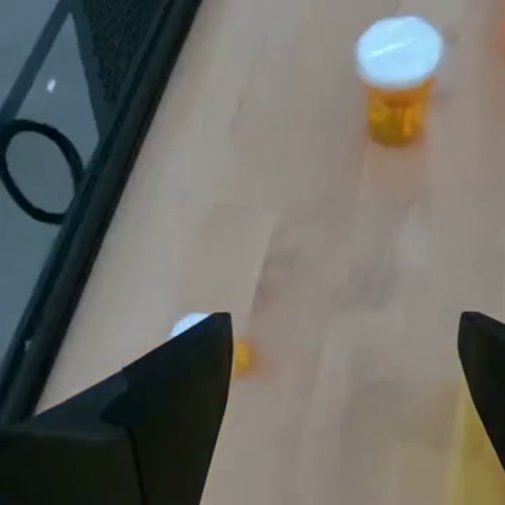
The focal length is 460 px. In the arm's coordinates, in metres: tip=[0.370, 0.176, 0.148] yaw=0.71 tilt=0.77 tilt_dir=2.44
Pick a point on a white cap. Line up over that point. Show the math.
White cap: at (402, 44)
Going straight down, the gripper lands at: (369, 401)
Gap right in the picture ≈ 0.029 m
Gap up in the picture ≈ 0.174 m
Picture right, in the arm's axes = (cos(yaw), sin(yaw)) = (cos(0.71), sin(0.71)) = (0.758, 0.652)
Picture up, in the arm's axes = (-sin(yaw), cos(yaw)) = (-0.652, 0.758)
Move = gap right × picture right + gap up × picture up = 0.029 × (0.758, 0.652) + 0.174 × (-0.652, 0.758) = (-0.091, 0.151) m
New position = tip + move = (0.370, 0.176) + (-0.091, 0.151) = (0.279, 0.327) m
Length of the move = √((-0.091)² + 0.151²) = 0.176 m
Lined up already (within 0.02 m)? 0.176 ≥ 0.02, so no
